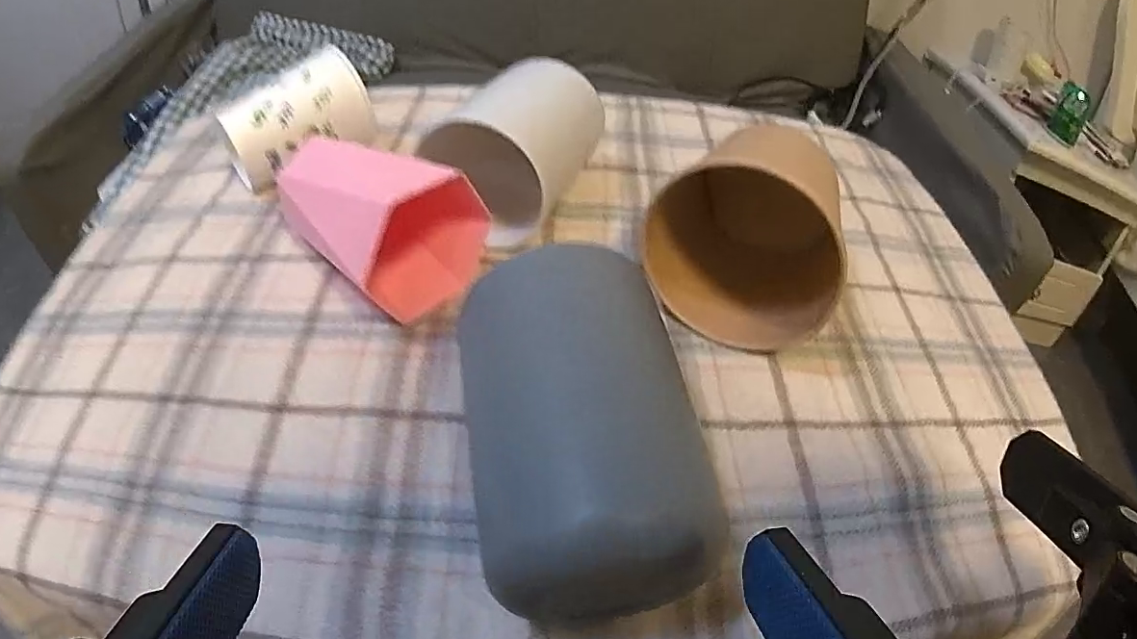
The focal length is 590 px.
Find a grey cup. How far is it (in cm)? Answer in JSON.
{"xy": [580, 437], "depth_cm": 14.7}
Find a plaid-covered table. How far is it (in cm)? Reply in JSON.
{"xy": [233, 398], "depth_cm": 23.0}
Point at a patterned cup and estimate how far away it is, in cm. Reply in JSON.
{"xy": [296, 119], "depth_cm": 30.0}
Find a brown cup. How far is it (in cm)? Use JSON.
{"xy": [748, 235], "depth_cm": 29.6}
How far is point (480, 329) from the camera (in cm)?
18.3
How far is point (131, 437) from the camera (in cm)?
21.5
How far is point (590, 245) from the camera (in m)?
0.186
